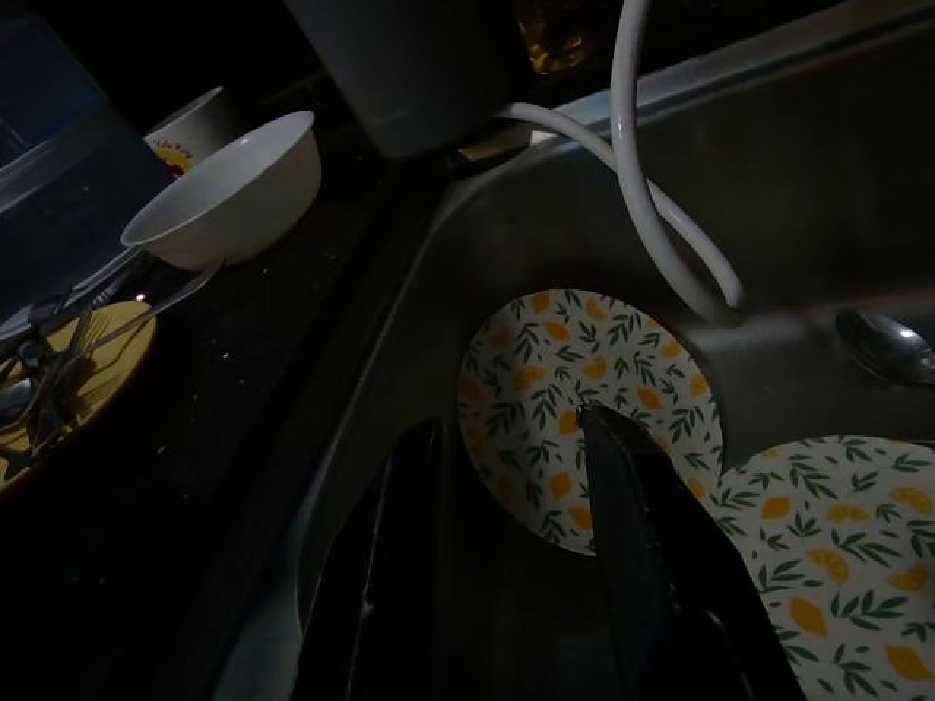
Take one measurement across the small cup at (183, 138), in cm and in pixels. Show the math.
Real span ≈ 7.2 cm
Endpoints: (159, 156), (229, 108)
Span in the image = √((229 − 159)² + (156 − 108)²) = 85 px
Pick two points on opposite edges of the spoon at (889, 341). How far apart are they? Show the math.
Real span ≈ 3.5 cm
Endpoints: (873, 374), (899, 323)
Span in the image = √((899 − 873)² + (374 − 323)²) = 57 px
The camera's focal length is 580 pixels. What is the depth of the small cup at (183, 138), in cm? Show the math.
Distance = focal length × real span / span in the image = 580 × 7.2 / 85 = 49.1 cm
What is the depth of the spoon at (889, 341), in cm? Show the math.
Distance = focal length × real span / span in the image = 580 × 3.5 / 57 = 35.6 cm
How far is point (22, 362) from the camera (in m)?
0.340
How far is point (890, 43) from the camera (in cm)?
30.4
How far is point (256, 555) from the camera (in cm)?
21.2
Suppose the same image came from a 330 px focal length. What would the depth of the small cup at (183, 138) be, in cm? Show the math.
Distance = focal length × real span / span in the image = 330 × 7.2 / 85 = 28.0 cm
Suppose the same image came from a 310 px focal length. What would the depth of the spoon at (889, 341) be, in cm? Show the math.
Distance = focal length × real span / span in the image = 310 × 3.5 / 57 = 19.0 cm
